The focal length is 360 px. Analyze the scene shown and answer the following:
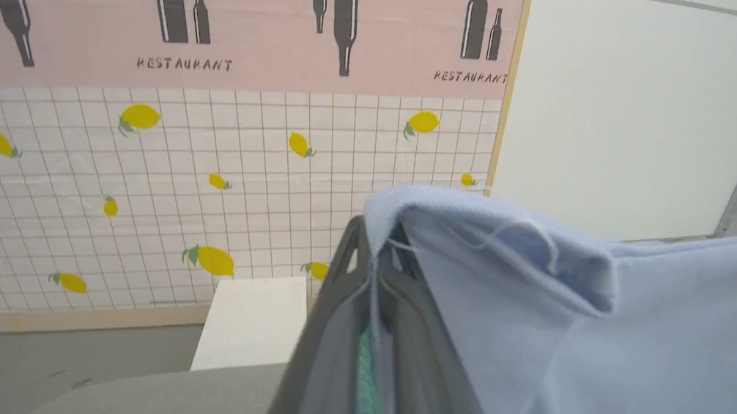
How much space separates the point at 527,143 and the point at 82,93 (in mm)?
1131

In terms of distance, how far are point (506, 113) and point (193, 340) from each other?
0.976m

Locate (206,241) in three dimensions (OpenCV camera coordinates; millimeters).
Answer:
(-390, 82, 853)

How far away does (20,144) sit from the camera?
2.225 feet

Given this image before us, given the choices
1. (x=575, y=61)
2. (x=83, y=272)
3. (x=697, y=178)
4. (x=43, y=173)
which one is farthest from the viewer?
(x=697, y=178)

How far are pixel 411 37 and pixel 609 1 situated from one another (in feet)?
2.107

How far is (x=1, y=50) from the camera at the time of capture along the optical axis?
59.9 cm

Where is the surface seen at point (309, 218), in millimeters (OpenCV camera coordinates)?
(-144, 27, 874)

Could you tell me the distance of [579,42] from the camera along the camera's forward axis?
98.5 cm

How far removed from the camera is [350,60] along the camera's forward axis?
0.727 metres

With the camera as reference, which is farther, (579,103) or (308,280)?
(579,103)

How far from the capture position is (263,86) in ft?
2.352

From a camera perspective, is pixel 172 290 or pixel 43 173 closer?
pixel 43 173

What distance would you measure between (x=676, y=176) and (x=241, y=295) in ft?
4.962

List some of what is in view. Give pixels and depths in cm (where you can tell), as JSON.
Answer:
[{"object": "small white block", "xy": [253, 317], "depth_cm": 81.6}, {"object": "garment", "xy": [478, 273]}]

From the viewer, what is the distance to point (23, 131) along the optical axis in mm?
669

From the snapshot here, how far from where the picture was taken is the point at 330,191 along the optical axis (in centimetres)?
85.1

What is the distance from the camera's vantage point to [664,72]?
3.521 ft
